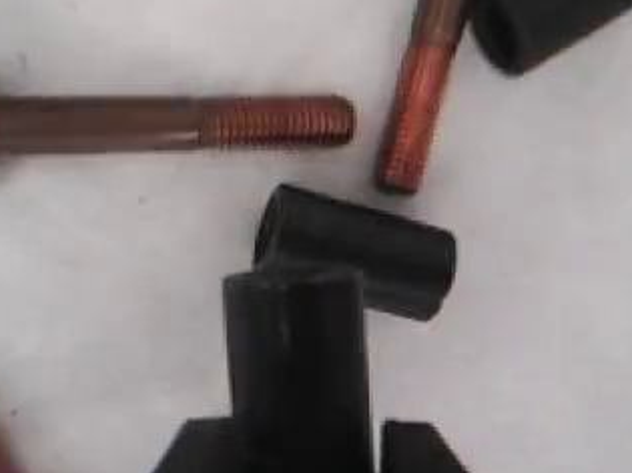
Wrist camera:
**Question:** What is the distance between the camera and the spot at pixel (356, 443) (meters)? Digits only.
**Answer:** 0.116

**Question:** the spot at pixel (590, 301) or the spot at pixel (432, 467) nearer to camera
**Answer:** spot at pixel (432, 467)

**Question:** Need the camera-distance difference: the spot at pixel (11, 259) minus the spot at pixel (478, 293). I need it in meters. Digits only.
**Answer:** -0.051

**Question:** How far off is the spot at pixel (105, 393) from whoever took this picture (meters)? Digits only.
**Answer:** 0.180

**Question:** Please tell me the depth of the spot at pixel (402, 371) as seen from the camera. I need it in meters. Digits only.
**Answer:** 0.220

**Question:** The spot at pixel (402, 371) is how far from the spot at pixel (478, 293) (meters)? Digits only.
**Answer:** 0.025

